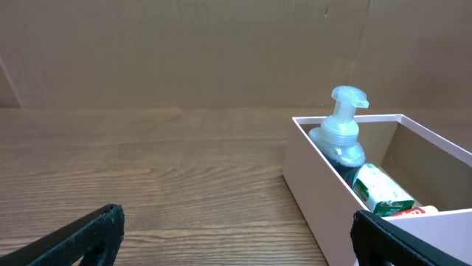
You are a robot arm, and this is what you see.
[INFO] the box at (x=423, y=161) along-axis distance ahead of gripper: 21.7 cm
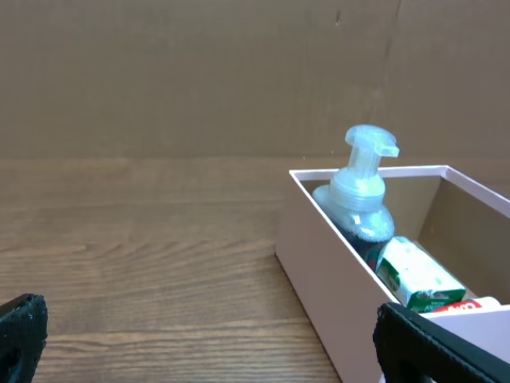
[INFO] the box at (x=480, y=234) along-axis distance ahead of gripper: 21.5 cm
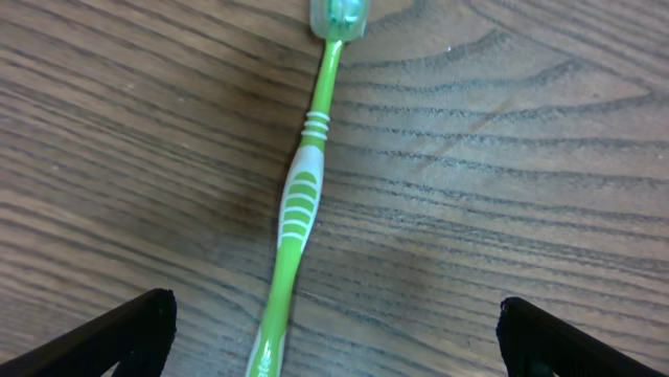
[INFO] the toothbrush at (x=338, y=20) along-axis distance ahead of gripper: 5.5 cm
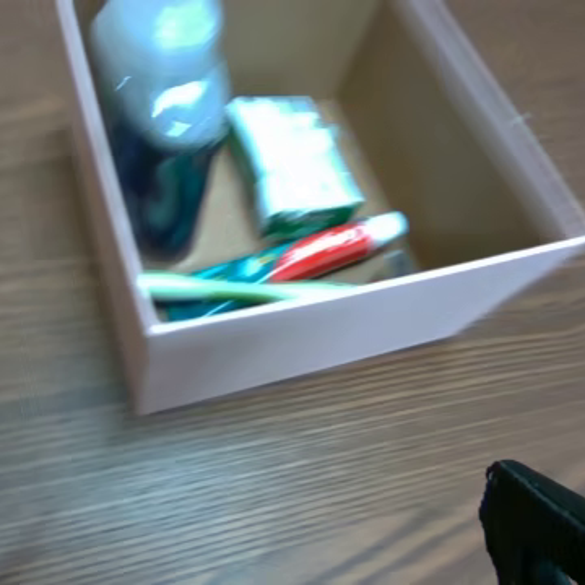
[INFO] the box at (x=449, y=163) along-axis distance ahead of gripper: 21.2 cm
